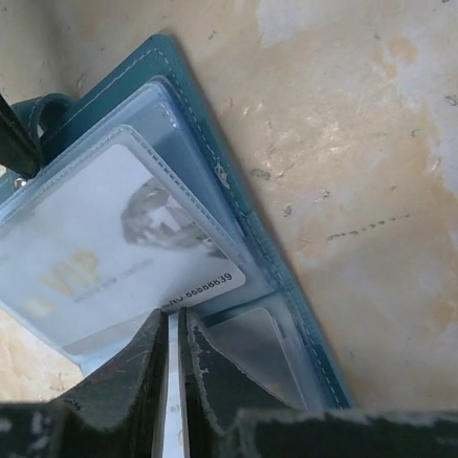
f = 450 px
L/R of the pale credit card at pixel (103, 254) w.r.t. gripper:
Left.
